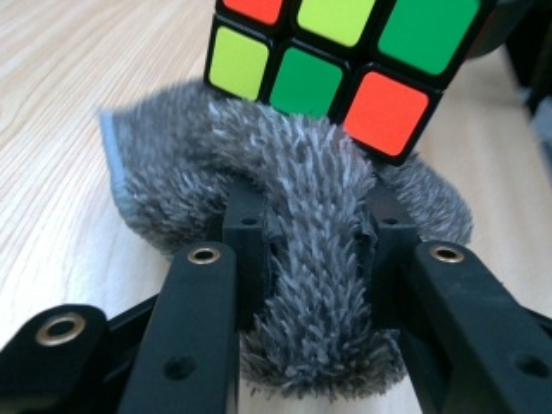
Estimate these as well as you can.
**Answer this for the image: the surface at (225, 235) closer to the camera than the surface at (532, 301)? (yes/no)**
yes

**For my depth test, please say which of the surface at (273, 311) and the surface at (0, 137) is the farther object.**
the surface at (0, 137)

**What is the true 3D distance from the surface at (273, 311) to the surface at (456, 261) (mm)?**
approximately 40 mm

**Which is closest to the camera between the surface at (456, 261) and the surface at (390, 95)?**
the surface at (456, 261)

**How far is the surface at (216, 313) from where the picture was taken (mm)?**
approximately 60 mm

